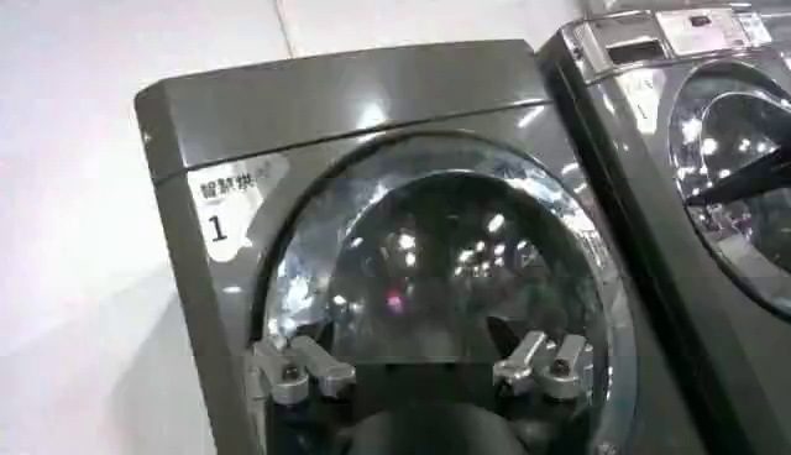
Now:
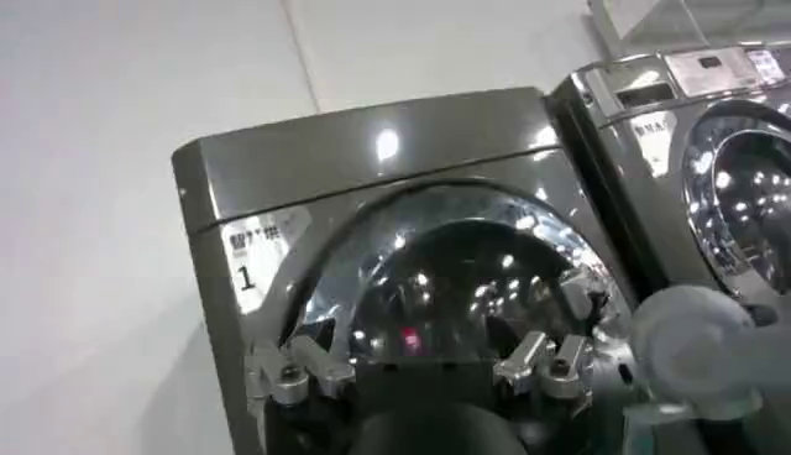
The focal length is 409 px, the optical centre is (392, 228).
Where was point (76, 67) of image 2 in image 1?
[30, 19]
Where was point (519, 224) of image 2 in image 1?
[507, 178]
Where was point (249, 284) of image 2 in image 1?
[220, 236]
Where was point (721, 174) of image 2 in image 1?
[707, 137]
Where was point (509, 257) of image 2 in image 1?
[496, 215]
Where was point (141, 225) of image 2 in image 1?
[110, 191]
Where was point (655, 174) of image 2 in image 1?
[643, 135]
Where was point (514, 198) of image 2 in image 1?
[501, 152]
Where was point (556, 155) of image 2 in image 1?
[545, 110]
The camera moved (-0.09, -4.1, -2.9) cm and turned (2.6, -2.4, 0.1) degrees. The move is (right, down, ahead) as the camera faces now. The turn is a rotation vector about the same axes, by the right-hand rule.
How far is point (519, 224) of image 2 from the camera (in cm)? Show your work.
Match in image 1: (507, 178)
Lens distortion: small
Corrected for the turn = (507, 178) rotated by (-2.6, 2.4, -0.1) degrees = (525, 196)
Shift in y = 196 - 224 = -28 px
Pixels from centre = 196 - 228 = -32 px
Depth = (focal length * move down - pixels from centre * move ahead) / shift = (409 * (-4.1) - (-32) * (-2.9)) / (-28) = (-1676.9 - 92.8) / (-28) = -1769.7 / (-28) = 63.2 cm
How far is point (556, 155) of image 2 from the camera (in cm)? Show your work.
Match in image 1: (545, 110)
Lens distortion: small
Corrected for the turn = (545, 110) rotated by (-2.6, 2.4, -0.1) degrees = (563, 128)
Shift in y = 128 - 155 = -27 px
Pixels from centre = 128 - 228 = -100 px
Depth = (focal length * move down - pixels from centre * move ahead) / shift = (409 * (-4.1) - (-100) * (-2.9)) / (-27) = (-1676.9 - 290) / (-27) = -1966.9 / (-27) = 72.8 cm
